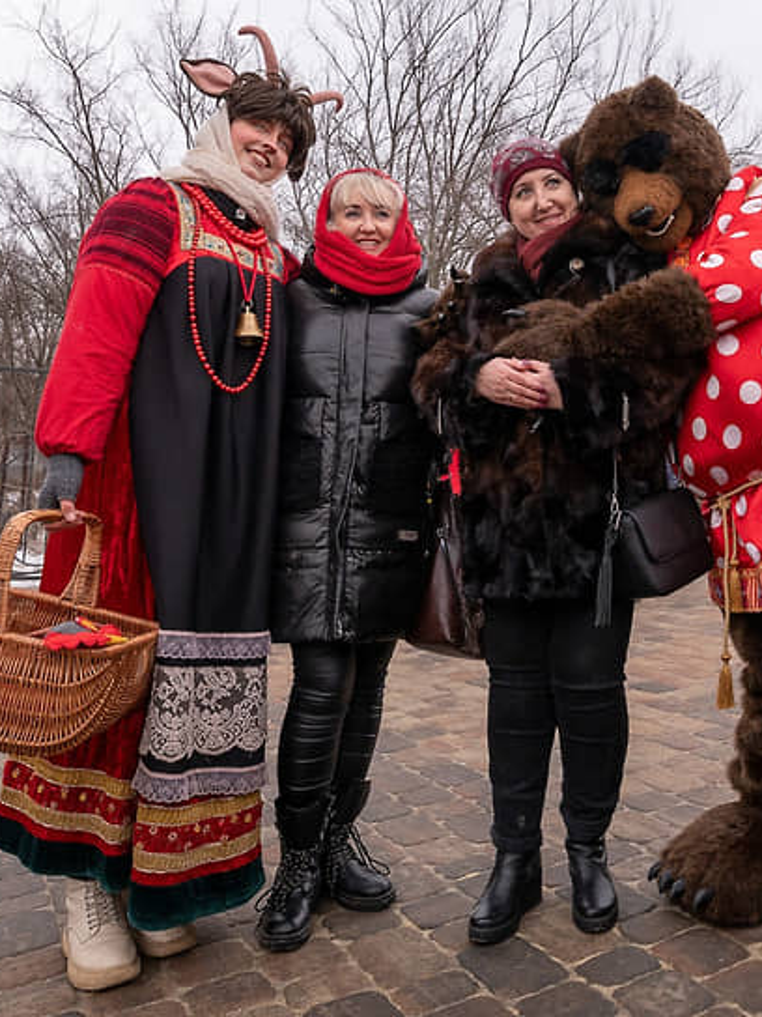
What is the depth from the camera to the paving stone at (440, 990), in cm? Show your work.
Edge pixels: (399, 1006), (471, 978)
Actual size parallel to the image plane ≈ 16.9 cm
Size in pixels = √((471 - 399)² + (1006 - 978)²) = 77 px
Focal length ≈ 850 px
Distance from the camera = focal length · actual size / size in pixels = 850 · 16.9 / 77 = 186.6 cm
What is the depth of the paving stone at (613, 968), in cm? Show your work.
Edge pixels: (587, 982), (651, 954)
Actual size parallel to the image plane ≈ 15.8 cm
Size in pixels = √((651 - 587)² + (982 - 954)²) = 70 px
Distance from the camera = focal length · actual size / size in pixels = 850 · 15.8 / 70 = 191.9 cm
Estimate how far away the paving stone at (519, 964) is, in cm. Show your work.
Edge pixels: (459, 957), (567, 975)
Actual size parallel to the image plane ≈ 25.1 cm
Size in pixels = √((567 - 459)² + (975 - 957)²) = 109 px
Distance from the camera = focal length · actual size / size in pixels = 850 · 25.1 / 109 = 195.7 cm
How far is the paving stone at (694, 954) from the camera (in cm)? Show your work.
Edge pixels: (652, 949), (748, 955)
Actual size parallel to the image plane ≈ 22.4 cm
Size in pixels = √((748 - 652)² + (955 - 949)²) = 96 px
Distance from the camera = focal length · actual size / size in pixels = 850 · 22.4 / 96 = 198.3 cm
